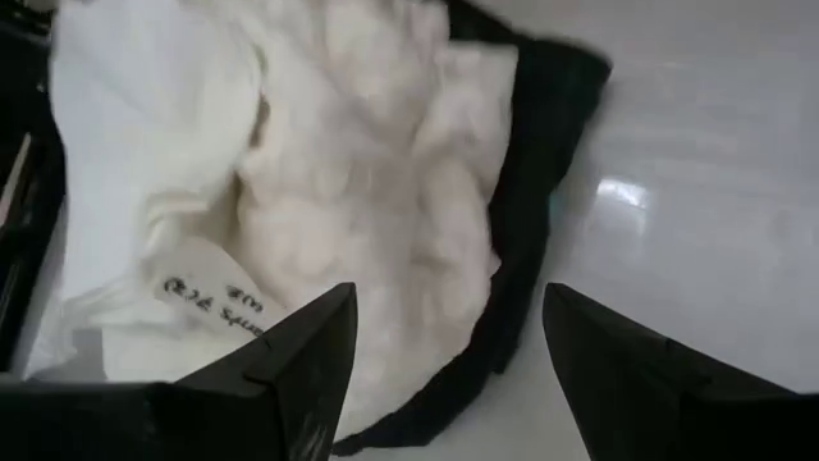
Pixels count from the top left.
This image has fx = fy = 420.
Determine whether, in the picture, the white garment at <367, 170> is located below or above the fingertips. Above
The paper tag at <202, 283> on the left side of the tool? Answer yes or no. Yes
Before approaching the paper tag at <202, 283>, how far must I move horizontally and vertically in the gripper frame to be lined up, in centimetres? Left by 9.7 centimetres, then down by 2.4 centimetres
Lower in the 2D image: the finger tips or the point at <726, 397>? The point at <726, 397>
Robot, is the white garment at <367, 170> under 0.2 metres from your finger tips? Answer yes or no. Yes
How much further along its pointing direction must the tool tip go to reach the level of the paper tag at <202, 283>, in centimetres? 5.7 centimetres
